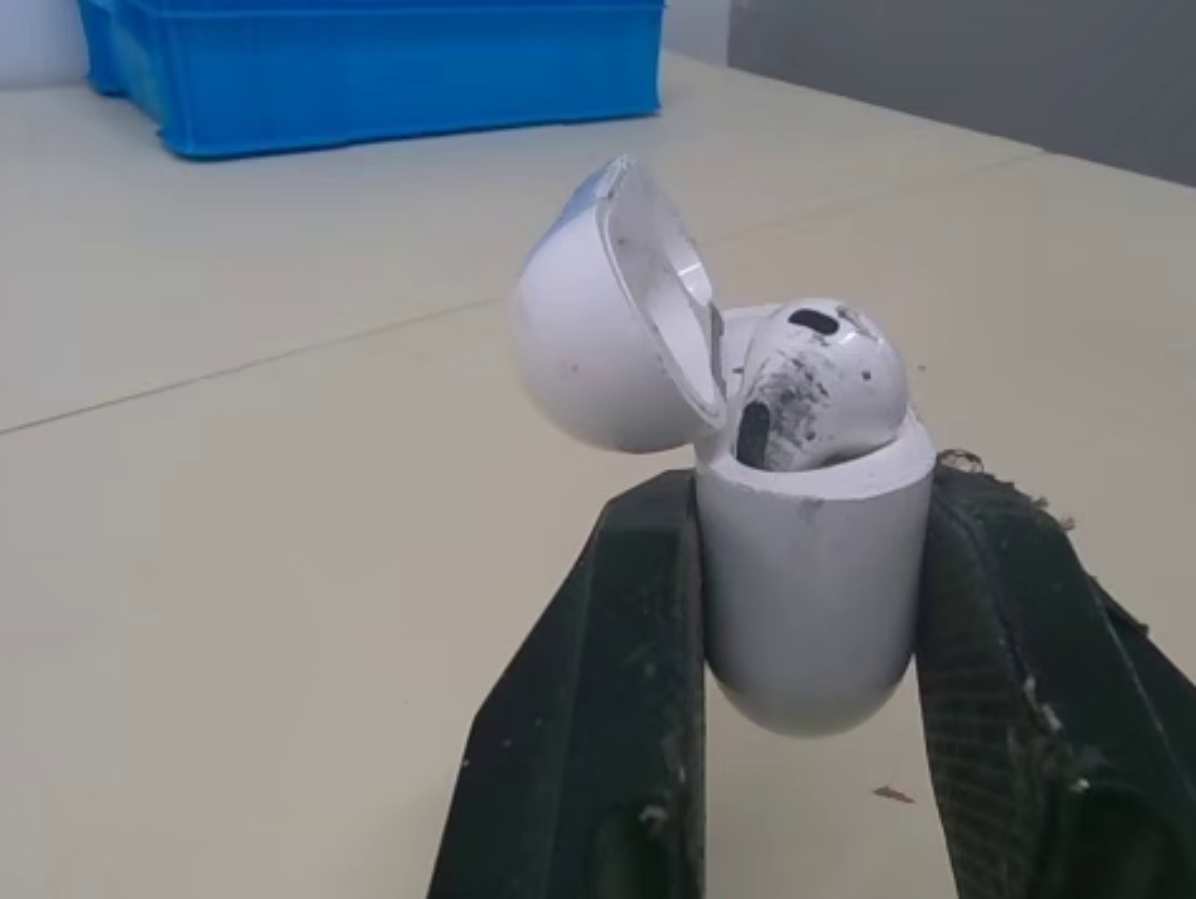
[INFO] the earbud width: 1.3 centimeters
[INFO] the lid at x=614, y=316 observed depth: 7.3 centimeters
